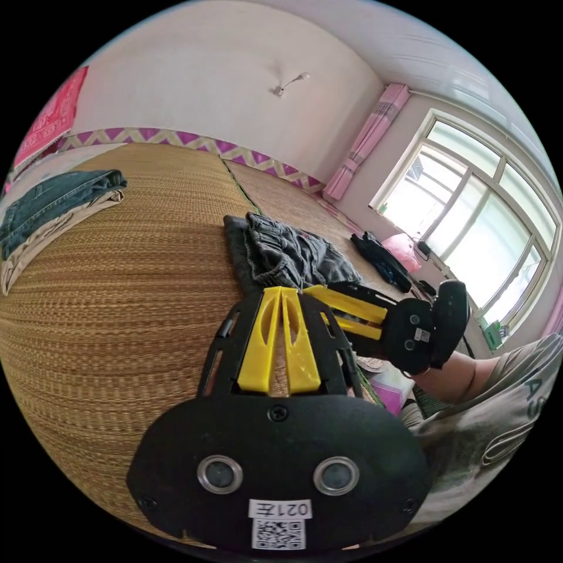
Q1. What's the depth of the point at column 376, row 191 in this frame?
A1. 6.6ft

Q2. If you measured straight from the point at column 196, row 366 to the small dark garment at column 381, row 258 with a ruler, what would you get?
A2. 3.9ft

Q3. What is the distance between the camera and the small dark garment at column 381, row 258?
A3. 3.3ft

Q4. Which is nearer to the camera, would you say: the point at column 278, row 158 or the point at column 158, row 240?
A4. The point at column 158, row 240

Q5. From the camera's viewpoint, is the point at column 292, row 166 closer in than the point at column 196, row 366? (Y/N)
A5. N

